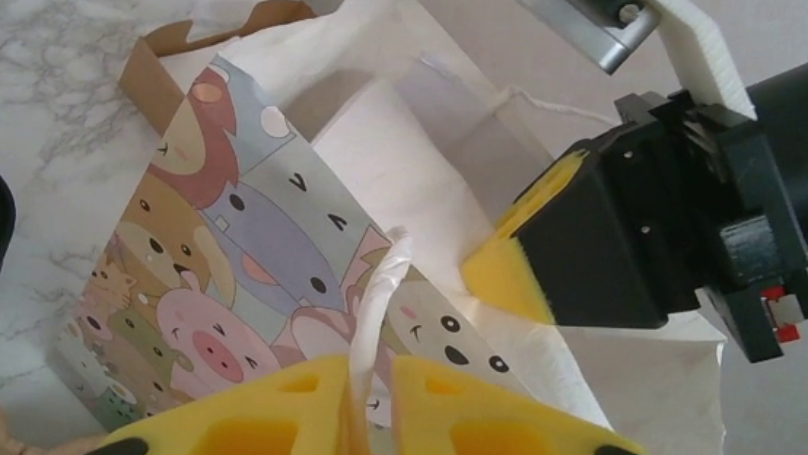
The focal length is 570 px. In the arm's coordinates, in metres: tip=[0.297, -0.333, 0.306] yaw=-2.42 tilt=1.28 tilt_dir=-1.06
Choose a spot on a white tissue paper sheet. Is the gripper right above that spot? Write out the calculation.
White tissue paper sheet: pixel (433, 149)
Spot straight below the gripper: below the image
Error right in the image: about 0.071 m
Error up in the image: about 0.147 m
Image right, in the arm's axes = (cos(yaw), sin(yaw)) = (cos(-2.42), sin(-2.42)) = (-0.751, -0.661)
Image up, in the arm's axes = (-sin(yaw), cos(yaw)) = (0.661, -0.751)
Move = error right * image right + error up * image up = 0.071 * (-0.751, -0.661) + 0.147 * (0.661, -0.751) = (0.044, -0.157) m
Goal = tip + move = (0.297, -0.333) + (0.044, -0.157) = (0.341, -0.490) m
Length of the move = sqrt(0.044^2 + (-0.157)^2) = 0.163 m
Lined up (within 0.02 m)? 0.163 >= 0.02, so no
